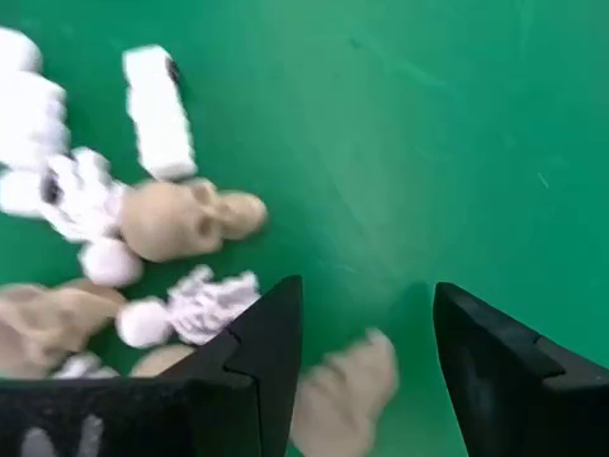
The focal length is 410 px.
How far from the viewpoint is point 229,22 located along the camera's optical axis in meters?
0.12

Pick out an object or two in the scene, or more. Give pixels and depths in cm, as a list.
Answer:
- cream skull (189, 218): 9.8 cm

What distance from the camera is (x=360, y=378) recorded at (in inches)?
4.14

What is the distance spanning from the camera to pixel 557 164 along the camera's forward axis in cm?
11.6

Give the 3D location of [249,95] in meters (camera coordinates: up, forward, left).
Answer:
(0.037, 0.115, 0.015)

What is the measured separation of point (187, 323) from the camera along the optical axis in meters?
0.10

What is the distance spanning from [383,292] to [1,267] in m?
0.10

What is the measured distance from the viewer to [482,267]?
11.1cm

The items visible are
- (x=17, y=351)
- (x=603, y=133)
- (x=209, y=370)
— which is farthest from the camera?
(x=603, y=133)

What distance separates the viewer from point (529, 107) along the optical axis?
0.388ft

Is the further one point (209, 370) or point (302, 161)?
point (302, 161)

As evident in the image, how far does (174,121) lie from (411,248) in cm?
7.1

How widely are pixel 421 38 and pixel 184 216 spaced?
3.36 inches

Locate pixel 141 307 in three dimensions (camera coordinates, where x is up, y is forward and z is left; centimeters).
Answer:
(-1.9, 9.9, 3.8)

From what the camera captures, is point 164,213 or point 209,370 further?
point 164,213

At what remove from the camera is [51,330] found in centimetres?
9.4

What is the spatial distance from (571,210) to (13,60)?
0.513 feet

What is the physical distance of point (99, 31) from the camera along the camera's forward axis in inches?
4.59
